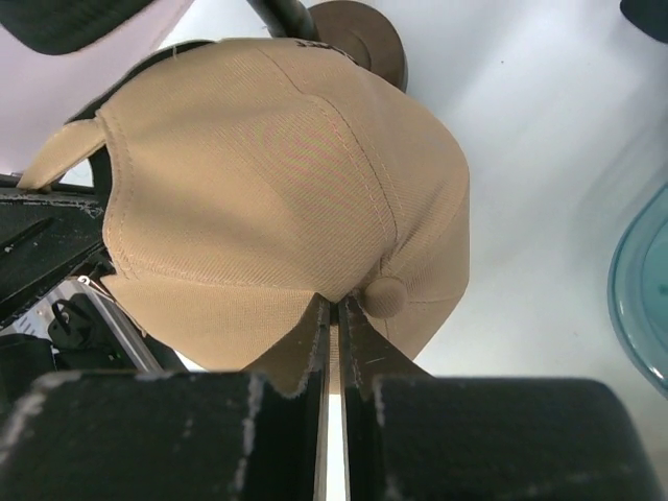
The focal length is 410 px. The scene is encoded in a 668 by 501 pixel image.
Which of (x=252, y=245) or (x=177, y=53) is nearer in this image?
(x=252, y=245)

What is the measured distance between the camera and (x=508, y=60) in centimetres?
36.0

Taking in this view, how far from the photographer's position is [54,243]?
0.581 ft

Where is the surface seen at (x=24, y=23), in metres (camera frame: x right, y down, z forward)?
(-0.103, -0.075, 0.133)

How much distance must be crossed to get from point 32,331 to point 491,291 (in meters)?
0.547

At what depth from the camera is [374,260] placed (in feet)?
0.459

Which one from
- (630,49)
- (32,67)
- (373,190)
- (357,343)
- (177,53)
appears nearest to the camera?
(357,343)

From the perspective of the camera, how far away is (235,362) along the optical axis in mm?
166

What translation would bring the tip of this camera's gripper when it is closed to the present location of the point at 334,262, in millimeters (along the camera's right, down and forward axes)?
(0, -14, -12)

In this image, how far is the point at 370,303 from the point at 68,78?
0.569 metres

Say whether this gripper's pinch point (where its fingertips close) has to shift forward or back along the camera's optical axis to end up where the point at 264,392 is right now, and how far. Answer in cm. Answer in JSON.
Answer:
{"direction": "back", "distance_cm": 11.3}

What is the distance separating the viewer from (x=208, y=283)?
0.146 metres

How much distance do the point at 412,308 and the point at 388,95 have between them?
8.7cm

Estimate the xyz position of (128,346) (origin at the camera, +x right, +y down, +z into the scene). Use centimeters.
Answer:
(-24.1, 10.7, 46.5)

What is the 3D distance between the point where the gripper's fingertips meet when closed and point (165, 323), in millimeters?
74

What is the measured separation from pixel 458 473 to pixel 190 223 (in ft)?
0.438

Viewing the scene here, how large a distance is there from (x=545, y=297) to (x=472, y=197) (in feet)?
0.342

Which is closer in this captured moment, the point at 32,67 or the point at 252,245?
the point at 252,245

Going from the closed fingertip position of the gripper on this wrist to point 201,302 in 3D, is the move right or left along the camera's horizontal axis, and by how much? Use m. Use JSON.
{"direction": "left", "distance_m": 0.051}

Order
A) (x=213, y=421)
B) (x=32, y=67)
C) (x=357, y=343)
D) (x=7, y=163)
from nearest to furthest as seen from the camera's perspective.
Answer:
1. (x=213, y=421)
2. (x=357, y=343)
3. (x=32, y=67)
4. (x=7, y=163)

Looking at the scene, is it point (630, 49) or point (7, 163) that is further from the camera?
point (7, 163)

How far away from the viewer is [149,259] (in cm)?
14.6

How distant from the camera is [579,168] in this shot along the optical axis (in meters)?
0.335

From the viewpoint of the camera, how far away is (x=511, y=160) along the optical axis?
1.156ft

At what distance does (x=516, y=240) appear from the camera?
1.137 ft

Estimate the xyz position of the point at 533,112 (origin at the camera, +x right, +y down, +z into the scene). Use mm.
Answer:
(169, -122, 350)

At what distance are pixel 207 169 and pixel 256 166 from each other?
0.060ft
